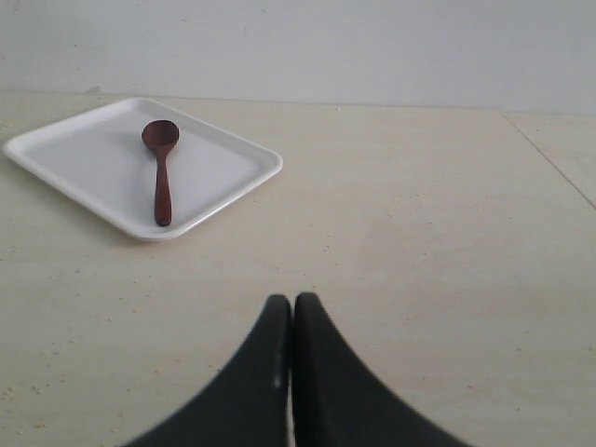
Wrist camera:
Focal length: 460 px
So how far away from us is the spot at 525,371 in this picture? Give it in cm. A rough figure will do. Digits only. 32
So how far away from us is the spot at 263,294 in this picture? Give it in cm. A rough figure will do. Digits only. 36
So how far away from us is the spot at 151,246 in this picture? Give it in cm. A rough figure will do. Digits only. 40
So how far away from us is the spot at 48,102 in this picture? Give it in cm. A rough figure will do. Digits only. 61
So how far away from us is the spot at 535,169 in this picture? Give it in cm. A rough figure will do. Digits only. 56
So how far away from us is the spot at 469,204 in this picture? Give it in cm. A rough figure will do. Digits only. 48
